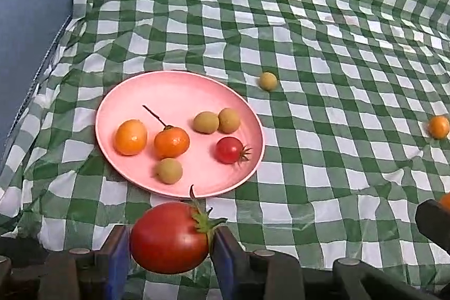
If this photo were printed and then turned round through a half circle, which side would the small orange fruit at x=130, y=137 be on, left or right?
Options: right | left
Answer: right
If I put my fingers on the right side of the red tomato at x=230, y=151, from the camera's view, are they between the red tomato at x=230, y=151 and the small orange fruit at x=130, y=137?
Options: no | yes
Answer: no
